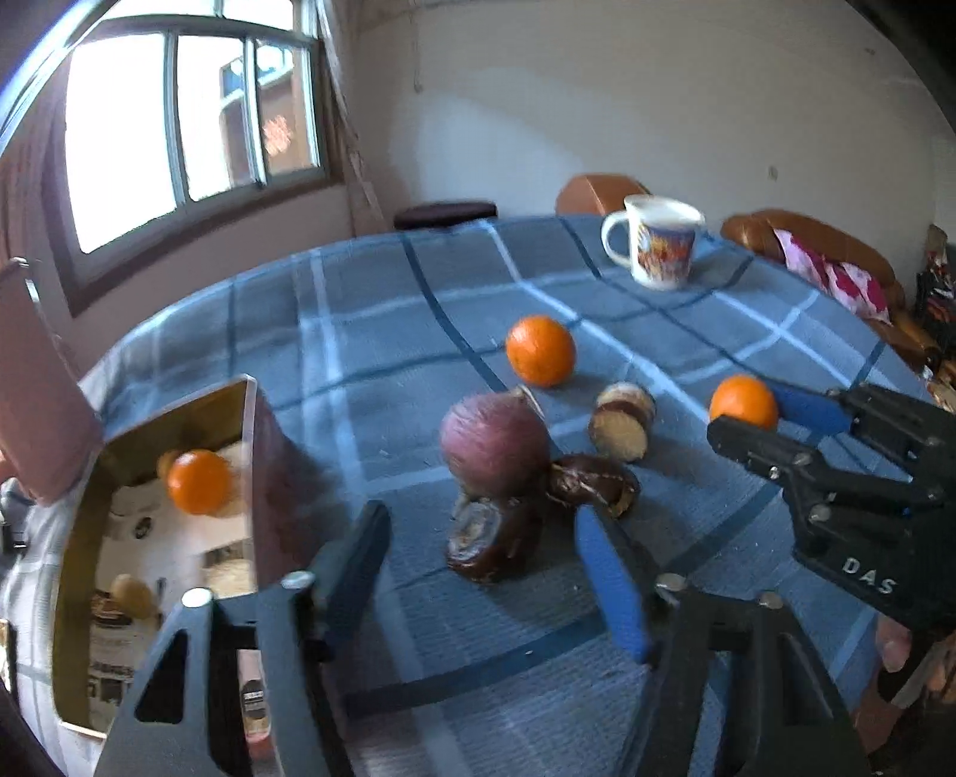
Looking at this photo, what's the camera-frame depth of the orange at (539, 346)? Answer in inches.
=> Maybe 8.7 inches.
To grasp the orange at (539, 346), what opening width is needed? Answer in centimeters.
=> About 4.3 centimeters, judging by the image.
